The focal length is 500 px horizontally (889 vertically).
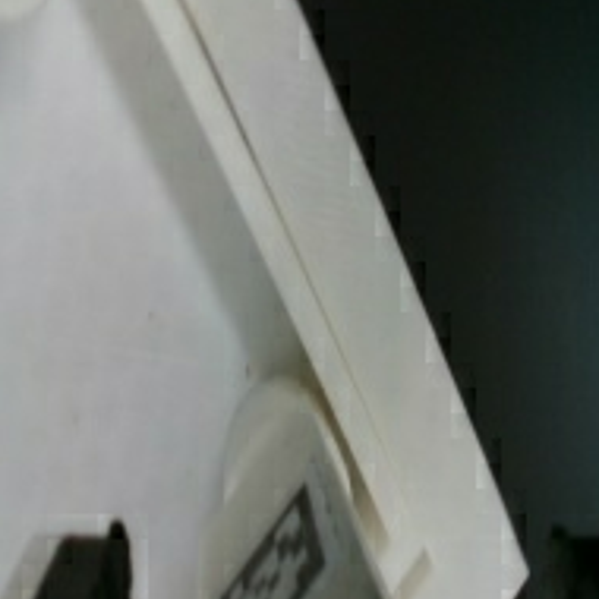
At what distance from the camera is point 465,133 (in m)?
0.148

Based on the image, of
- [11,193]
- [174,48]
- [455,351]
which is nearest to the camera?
[174,48]

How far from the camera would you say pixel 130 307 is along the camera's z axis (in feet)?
0.451

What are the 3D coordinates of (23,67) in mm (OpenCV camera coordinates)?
(-71, -34, 130)

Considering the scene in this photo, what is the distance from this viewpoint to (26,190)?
0.434ft

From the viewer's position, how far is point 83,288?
5.34 inches

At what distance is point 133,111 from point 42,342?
0.140ft

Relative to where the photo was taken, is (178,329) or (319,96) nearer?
(319,96)

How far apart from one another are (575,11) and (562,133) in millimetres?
21

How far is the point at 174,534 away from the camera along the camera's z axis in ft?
0.471

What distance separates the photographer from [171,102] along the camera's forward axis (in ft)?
0.442

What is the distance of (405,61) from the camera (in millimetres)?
144

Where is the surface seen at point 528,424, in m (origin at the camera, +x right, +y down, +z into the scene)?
(0.072, 0.022, 0.157)

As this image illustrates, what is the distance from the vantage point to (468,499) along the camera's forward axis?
0.127 m

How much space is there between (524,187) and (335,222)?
0.229 ft

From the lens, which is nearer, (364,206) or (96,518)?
(364,206)

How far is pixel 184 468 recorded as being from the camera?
14.2cm

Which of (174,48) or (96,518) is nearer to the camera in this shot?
(174,48)

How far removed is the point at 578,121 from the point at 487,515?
0.076 m

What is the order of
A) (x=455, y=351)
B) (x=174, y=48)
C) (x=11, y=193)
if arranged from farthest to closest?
(x=455, y=351) → (x=11, y=193) → (x=174, y=48)

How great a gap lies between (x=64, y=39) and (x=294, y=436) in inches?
3.32

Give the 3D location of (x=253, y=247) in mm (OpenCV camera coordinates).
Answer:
(-13, -8, 140)
